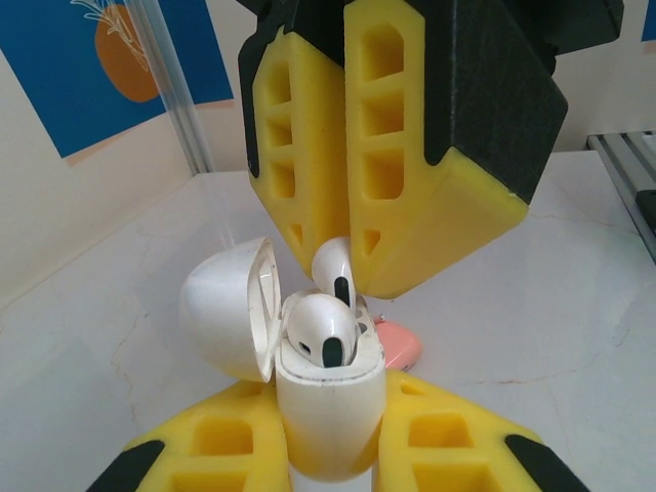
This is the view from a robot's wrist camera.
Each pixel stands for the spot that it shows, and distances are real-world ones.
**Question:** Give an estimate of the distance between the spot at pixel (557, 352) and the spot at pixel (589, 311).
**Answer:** 5.6 cm

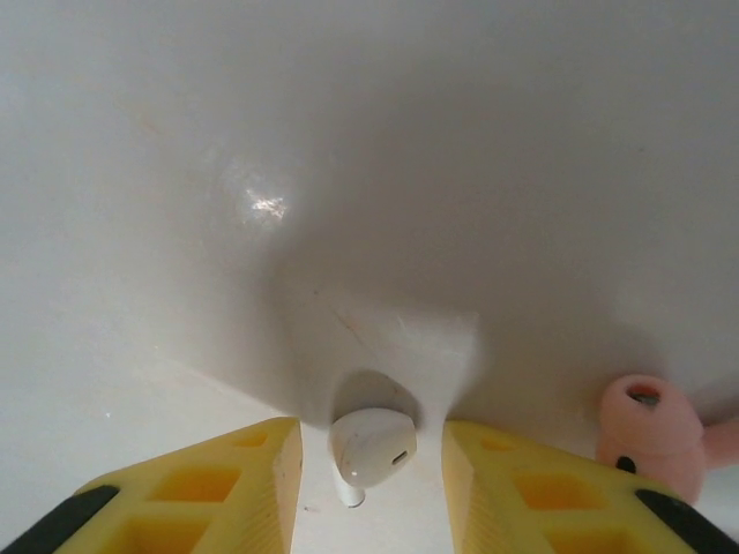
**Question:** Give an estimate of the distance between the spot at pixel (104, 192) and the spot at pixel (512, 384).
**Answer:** 7.7 cm

